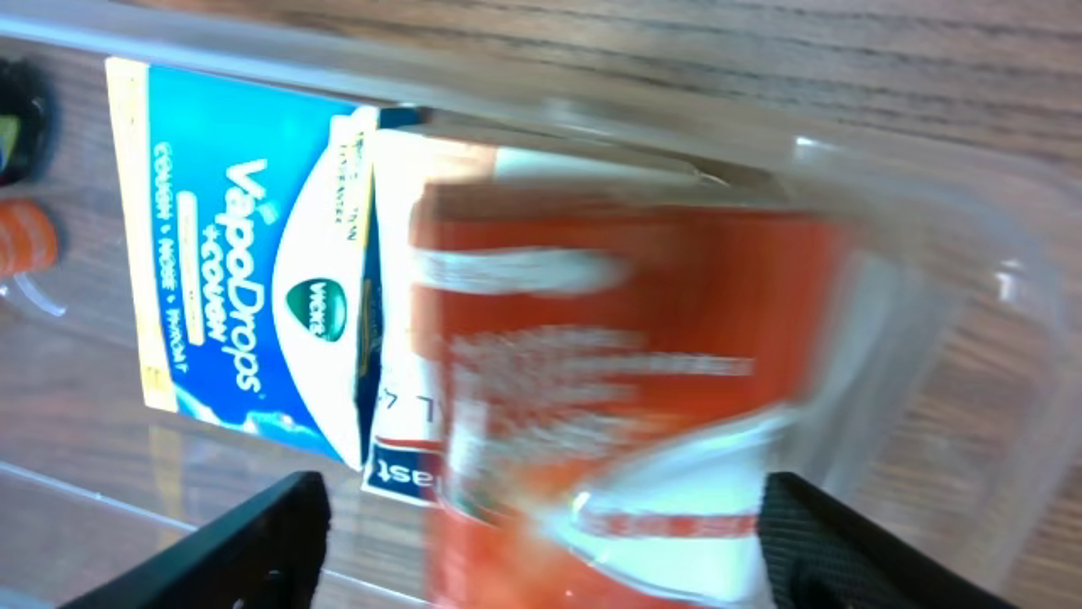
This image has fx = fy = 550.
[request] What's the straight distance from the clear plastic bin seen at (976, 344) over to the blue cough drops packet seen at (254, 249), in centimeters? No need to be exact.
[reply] Close to 21 centimetres.
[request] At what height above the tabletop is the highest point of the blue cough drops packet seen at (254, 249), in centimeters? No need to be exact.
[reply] Its top is 4 centimetres up.
